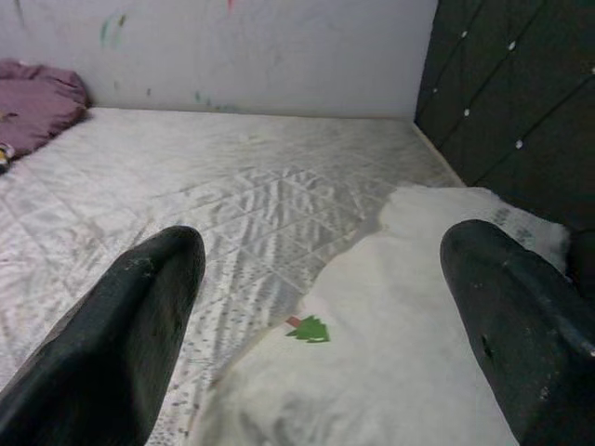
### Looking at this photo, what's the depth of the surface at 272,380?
386 mm

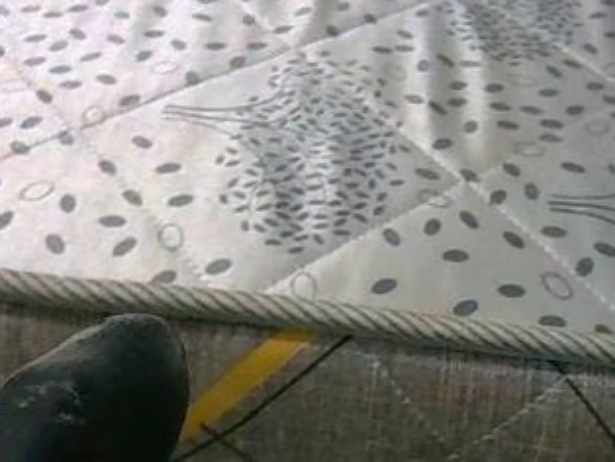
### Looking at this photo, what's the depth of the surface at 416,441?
250 mm

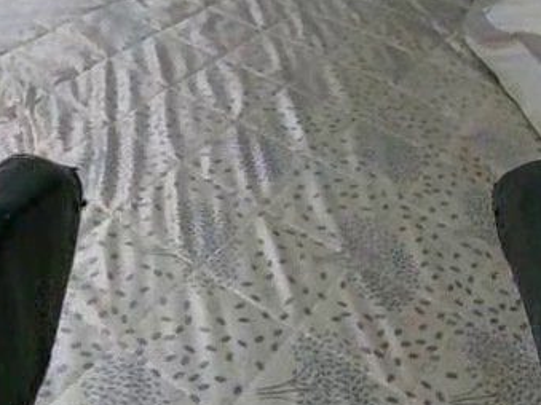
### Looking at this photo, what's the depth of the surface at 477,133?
750 mm

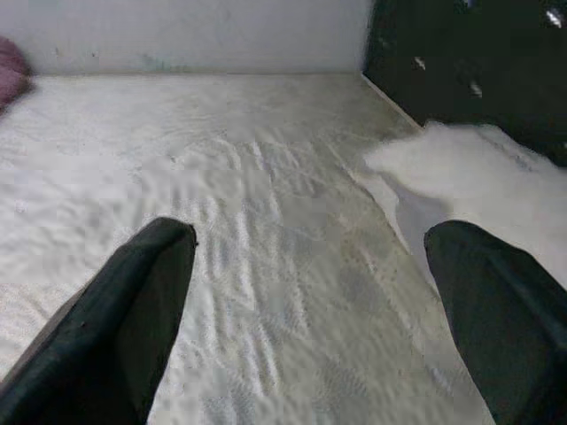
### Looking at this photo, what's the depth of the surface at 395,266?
635 mm

